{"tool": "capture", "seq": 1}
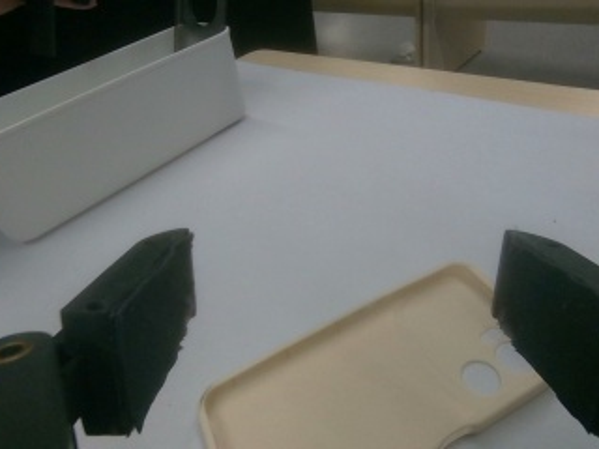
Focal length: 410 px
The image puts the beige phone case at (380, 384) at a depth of 201 millimetres.
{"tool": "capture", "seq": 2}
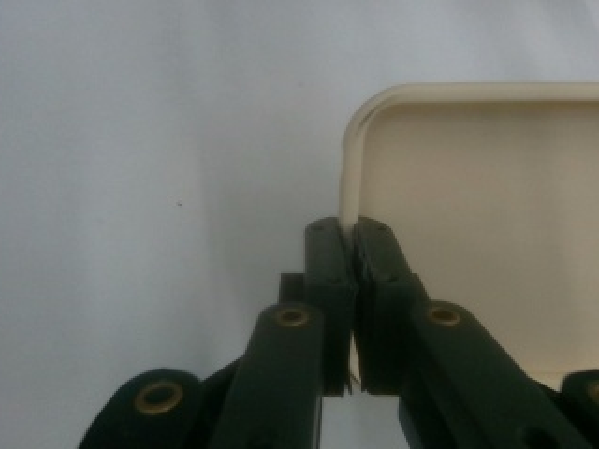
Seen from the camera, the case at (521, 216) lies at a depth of 126 millimetres.
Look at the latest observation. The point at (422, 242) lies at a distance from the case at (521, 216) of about 32 millimetres.
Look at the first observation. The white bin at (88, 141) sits 351 millimetres from the camera.
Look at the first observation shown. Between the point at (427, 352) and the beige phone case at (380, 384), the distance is 30 millimetres.
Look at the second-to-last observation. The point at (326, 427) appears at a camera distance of 191 millimetres.
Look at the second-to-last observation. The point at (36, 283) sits 316 millimetres from the camera.
